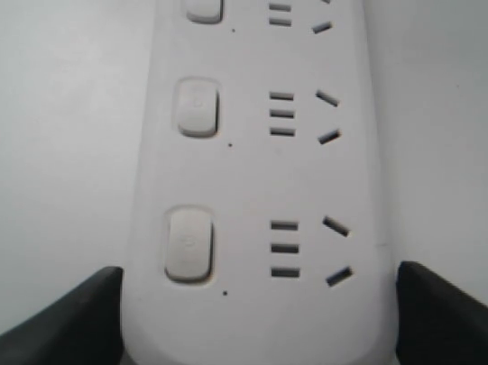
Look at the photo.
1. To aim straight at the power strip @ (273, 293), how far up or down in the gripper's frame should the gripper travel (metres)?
Up by 0.011 metres.
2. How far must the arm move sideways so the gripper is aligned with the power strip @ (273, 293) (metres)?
Right by 0.003 metres.
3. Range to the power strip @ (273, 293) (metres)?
Approx. 0.109 metres.
